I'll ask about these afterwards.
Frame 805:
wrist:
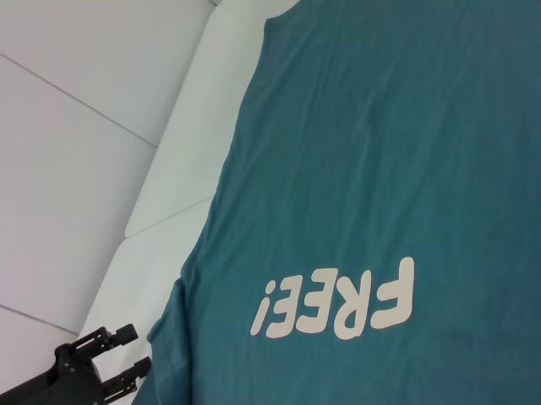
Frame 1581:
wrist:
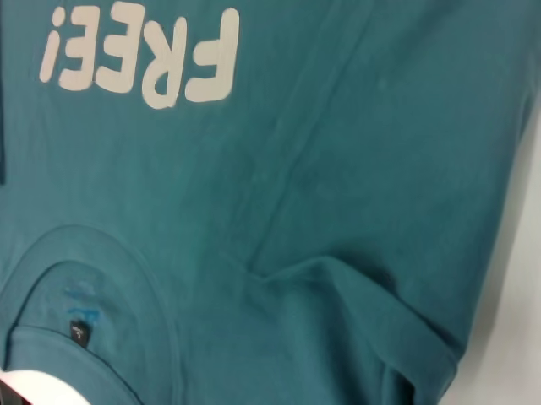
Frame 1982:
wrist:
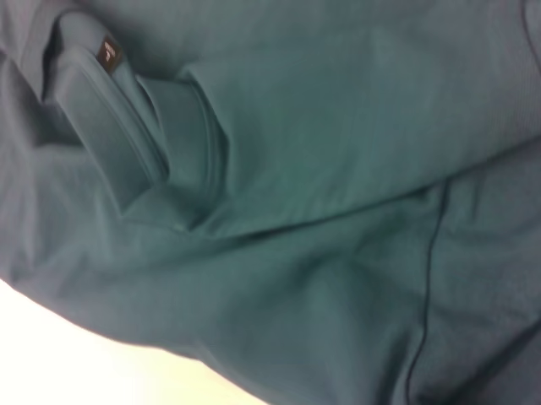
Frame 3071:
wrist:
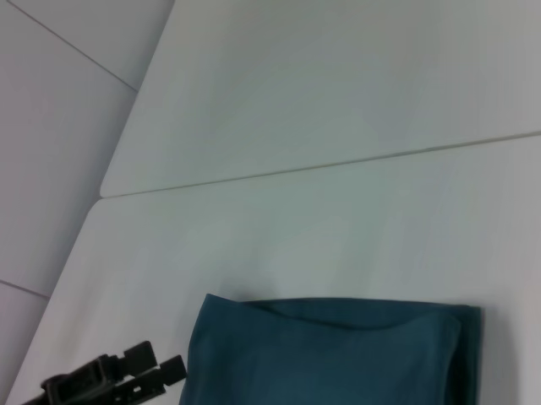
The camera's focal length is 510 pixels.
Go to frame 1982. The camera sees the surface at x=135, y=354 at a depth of 10.7 inches.
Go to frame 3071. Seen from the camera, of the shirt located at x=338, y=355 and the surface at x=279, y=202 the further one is the surface at x=279, y=202.
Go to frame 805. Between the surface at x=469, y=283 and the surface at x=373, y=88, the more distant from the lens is the surface at x=373, y=88.
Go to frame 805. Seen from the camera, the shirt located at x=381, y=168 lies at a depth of 16.1 inches.
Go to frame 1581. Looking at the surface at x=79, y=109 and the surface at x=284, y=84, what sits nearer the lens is the surface at x=284, y=84.
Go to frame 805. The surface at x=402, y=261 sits 13.5 inches from the camera.
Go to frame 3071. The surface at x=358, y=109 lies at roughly 19.6 inches from the camera.
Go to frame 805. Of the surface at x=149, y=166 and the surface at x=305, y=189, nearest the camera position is the surface at x=305, y=189.
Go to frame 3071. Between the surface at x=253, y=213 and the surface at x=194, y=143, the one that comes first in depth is the surface at x=253, y=213.
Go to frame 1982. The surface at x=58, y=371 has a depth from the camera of 11.9 inches.
